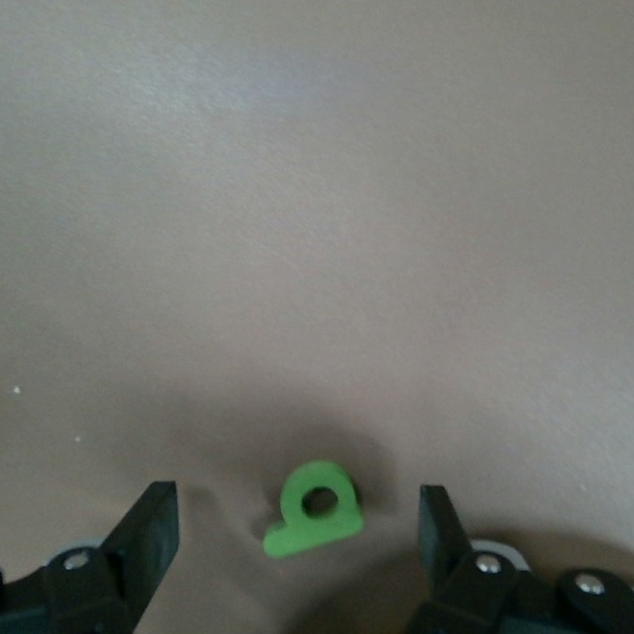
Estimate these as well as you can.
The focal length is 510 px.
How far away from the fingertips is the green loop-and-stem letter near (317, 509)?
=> 0.6 cm
